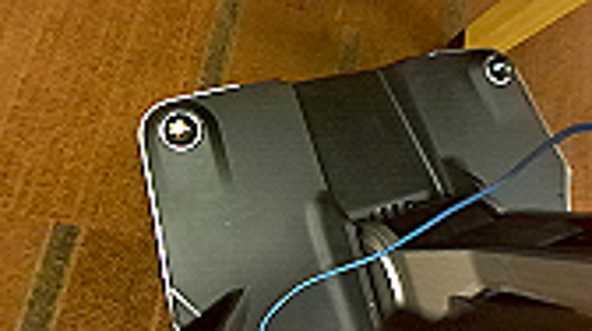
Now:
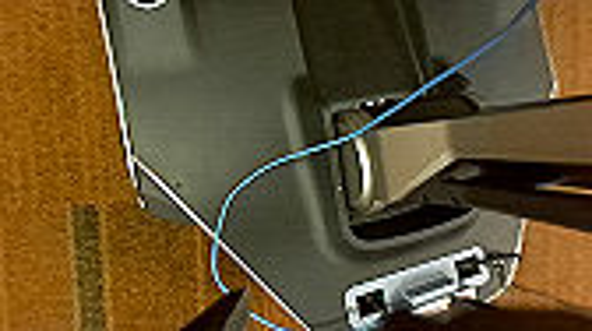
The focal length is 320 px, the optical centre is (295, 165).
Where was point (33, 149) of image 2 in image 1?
[43, 163]
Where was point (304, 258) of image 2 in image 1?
out of view
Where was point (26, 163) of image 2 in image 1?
[31, 173]
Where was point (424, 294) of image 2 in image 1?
out of view
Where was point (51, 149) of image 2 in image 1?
[57, 166]
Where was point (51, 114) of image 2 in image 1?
[73, 134]
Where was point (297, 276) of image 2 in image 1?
out of view
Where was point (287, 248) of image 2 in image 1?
out of view
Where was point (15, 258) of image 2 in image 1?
out of view
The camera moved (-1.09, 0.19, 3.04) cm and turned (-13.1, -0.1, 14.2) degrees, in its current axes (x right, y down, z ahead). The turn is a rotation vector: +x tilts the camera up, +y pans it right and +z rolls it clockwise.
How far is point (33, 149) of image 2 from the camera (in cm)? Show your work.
Same point in image 1: (43, 163)
Lens distortion: small
Without the rotation = (43, 163) rotated by (13.1, 0.1, -14.2) degrees = (41, 152)
Disparity in x = 41 - 33 = 8 px, too small to triangulate
Depth: about 58.5 cm
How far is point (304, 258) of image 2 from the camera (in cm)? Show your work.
Same point in image 1: out of view, so can't triangulate
Depth: about 38.3 cm
